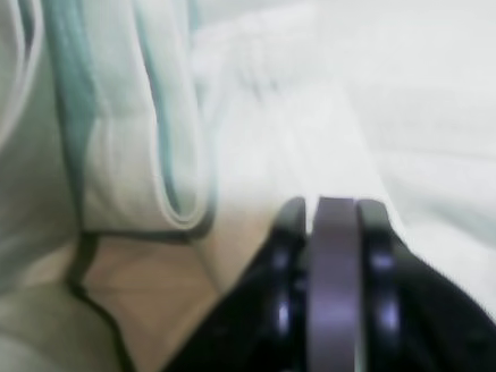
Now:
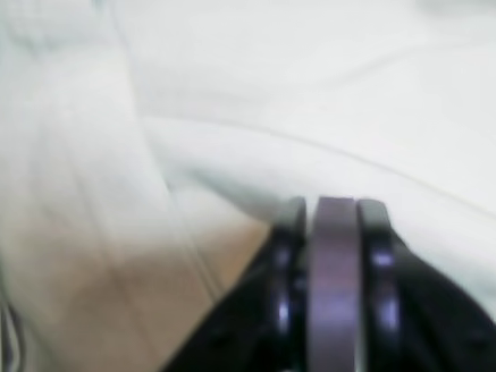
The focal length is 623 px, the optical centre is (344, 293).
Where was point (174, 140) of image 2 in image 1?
[413, 175]
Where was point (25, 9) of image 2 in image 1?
[252, 49]
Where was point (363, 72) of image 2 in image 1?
out of view
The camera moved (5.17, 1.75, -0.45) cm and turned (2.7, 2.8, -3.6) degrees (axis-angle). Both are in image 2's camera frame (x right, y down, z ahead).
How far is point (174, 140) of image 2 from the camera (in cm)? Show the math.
Match in image 1: (413, 175)
Lens distortion: small
With the camera's turn undone = (413, 175) rotated by (-2.7, -2.8, 3.6) degrees = (388, 209)
Disparity in x = 388 - 174 = 214 px
Pixels from centre = 388 - 344 = 44 px
Depth = (focal length × move right - pixels from centre × move ahead) / disparity = (623 × 5.17 - 44 × (-0.45)) / 214 = (3220.91 - (-19.8)) / 214 = 3240.71 / 214 = 15.1 cm
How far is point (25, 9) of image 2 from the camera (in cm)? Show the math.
Match in image 1: (252, 49)
Lens distortion: small
With the camera's turn undone = (252, 49) rotated by (-2.7, -2.8, 3.6) degrees = (237, 74)
Disparity in x = 237 - 25 = 212 px
Pixels from centre = 237 - 344 = -107 px
Depth = (focal length × move right - pixels from centre × move ahead) / disparity = (623 × 5.17 - (-107) × (-0.45)) / 212 = (3220.91 - 48.15) / 212 = 3172.76 / 212 = 15.0 cm
